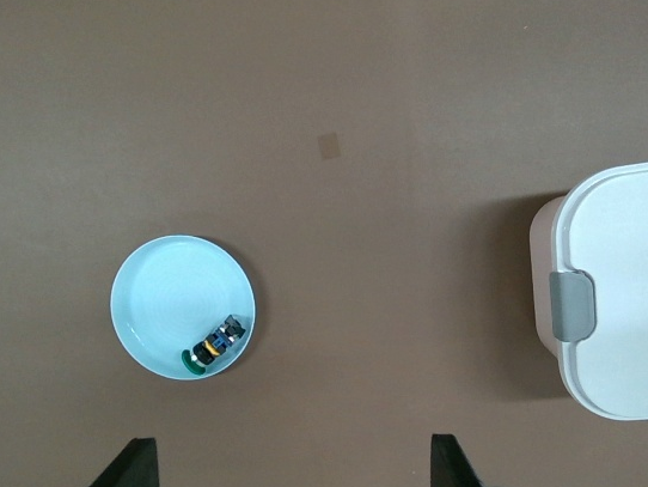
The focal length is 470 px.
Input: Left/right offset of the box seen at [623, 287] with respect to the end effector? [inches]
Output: 10.9 in right, approximately.
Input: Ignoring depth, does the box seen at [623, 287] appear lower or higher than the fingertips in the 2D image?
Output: The box seen at [623, 287] is higher in the 2D image.
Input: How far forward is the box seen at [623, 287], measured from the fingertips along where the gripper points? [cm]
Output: It's 25.3 cm.
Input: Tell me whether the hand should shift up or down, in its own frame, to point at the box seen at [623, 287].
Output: The gripper should go up.
